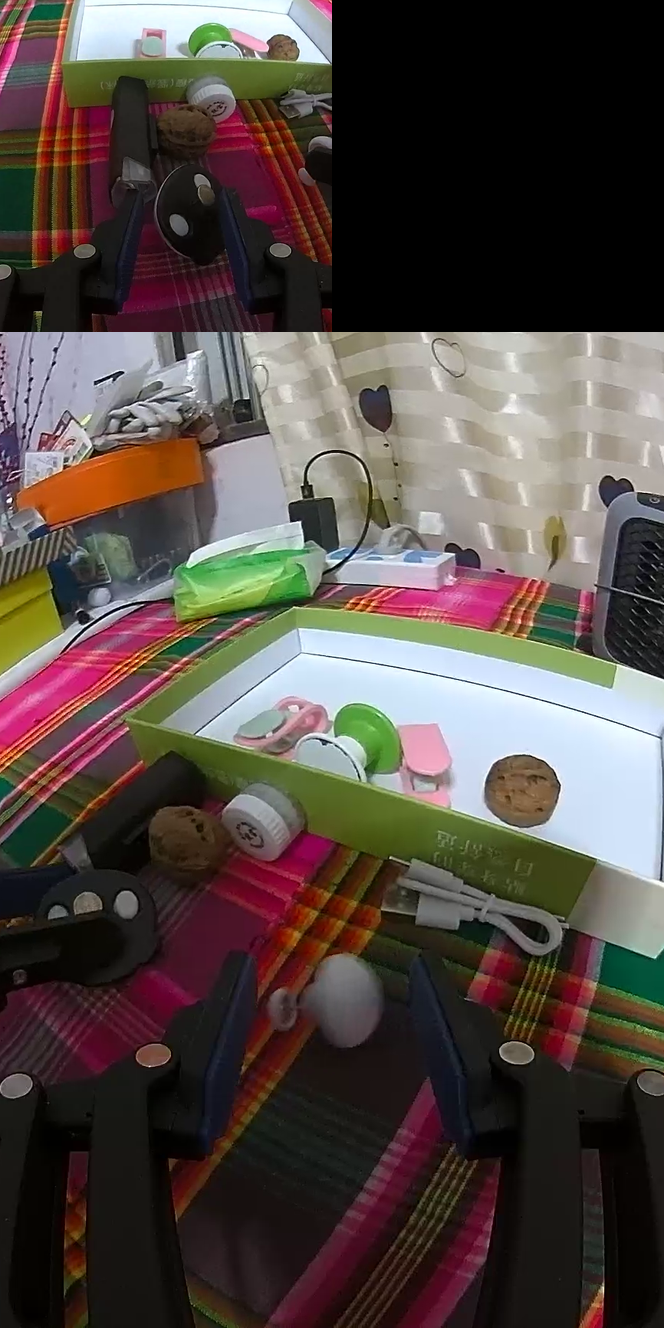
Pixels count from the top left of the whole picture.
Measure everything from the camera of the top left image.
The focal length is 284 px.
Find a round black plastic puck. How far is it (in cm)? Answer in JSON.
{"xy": [191, 221], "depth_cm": 10.9}
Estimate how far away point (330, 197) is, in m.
0.150
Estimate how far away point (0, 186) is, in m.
0.125
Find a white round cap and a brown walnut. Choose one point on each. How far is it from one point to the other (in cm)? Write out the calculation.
White round cap: at (211, 99), depth ≈ 15.7 cm
Brown walnut: at (185, 131), depth ≈ 13.8 cm
Offset across the image ≈ 2.3 cm
Depth offset = 15.7 − 13.8 = 1.9 cm
Total distance = √(offset across the image² + depth offset²) = √(2.3² + 1.9²) = 3.0 cm
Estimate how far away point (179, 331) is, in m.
0.094
